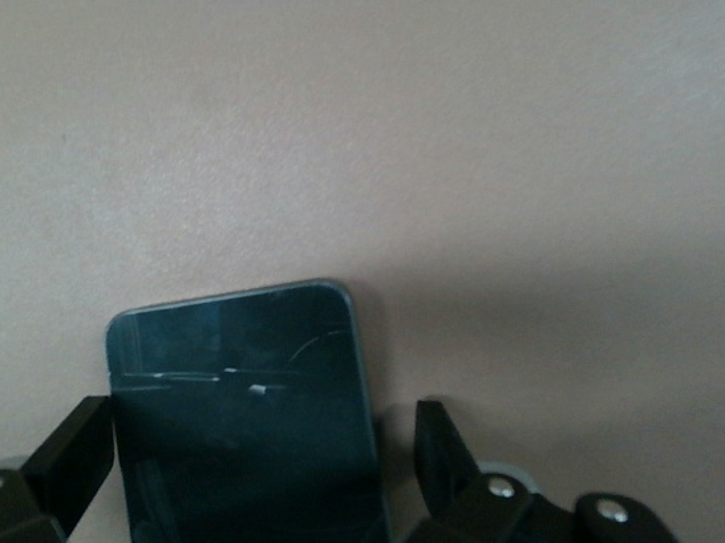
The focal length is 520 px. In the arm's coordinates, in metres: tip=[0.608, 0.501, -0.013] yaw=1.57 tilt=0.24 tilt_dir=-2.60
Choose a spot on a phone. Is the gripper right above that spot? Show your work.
Phone: pixel (239, 396)
Spot straight below the gripper: (269, 413)
Error right in the image: about -0.004 m
Error up in the image: about 0.011 m
Image right, in the arm's axes = (cos(yaw), sin(yaw)) = (cos(1.57), sin(1.57)) = (0.001, 1.000)
Image up, in the arm's axes = (-sin(yaw), cos(yaw)) = (-1.000, 0.001)
Move = error right * image right + error up * image up = -0.004 * (0.001, 1.000) + 0.011 * (-1.000, 0.001) = (-0.011, -0.004) m
Goal = tip + move = (0.608, 0.501) + (-0.011, -0.004) = (0.597, 0.497) m
Length of the move = sqrt((-0.011)^2 + (-0.004)^2) = 0.012 m
Lined up (within 0.02 m)? 0.012 < 0.02, so yes
